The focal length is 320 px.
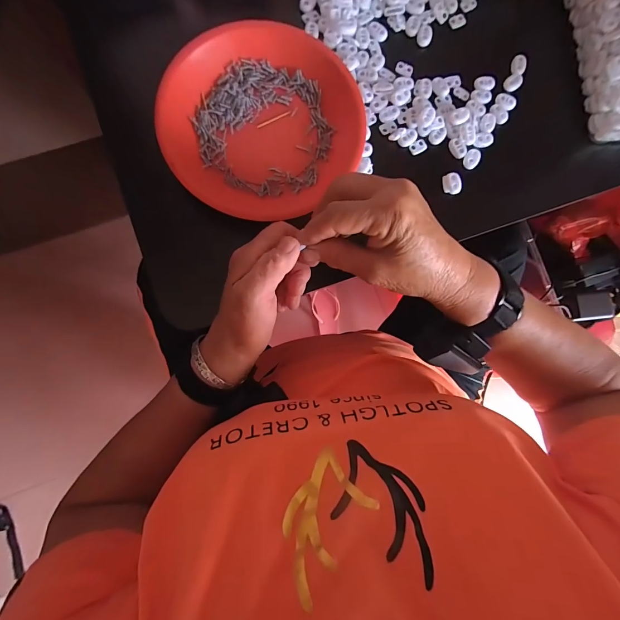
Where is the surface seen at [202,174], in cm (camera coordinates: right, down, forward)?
(-10.4, -13.1, 30.7)

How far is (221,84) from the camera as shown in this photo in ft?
1.054

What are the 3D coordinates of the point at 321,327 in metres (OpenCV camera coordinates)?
(0.039, 0.057, 1.070)

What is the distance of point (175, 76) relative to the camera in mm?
303

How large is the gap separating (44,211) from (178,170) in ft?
4.195

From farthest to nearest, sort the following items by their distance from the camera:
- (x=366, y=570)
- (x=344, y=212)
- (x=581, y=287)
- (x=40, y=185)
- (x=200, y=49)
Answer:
(x=40, y=185) → (x=581, y=287) → (x=200, y=49) → (x=344, y=212) → (x=366, y=570)

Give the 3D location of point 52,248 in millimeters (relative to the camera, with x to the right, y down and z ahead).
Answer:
(-1020, -242, 1258)

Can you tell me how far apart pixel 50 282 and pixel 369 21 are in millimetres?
1489

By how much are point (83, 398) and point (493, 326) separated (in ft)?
6.371

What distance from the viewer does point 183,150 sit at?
30.5cm

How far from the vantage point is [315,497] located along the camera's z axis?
7.16 inches

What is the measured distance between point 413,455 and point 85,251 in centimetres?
156.1

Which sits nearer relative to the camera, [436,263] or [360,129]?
[436,263]

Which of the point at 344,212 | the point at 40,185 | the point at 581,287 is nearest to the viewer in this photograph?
the point at 344,212

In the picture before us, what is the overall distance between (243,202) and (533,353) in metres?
0.292

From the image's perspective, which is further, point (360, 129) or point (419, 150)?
point (419, 150)

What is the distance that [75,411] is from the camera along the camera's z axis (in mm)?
1638

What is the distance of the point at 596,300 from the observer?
23.80 inches

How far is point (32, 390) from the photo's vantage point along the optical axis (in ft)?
4.690

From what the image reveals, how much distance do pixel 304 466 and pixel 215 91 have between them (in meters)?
0.354

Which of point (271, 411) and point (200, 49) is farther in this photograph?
point (200, 49)

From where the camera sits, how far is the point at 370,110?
33.6 cm

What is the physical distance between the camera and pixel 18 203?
113.2cm
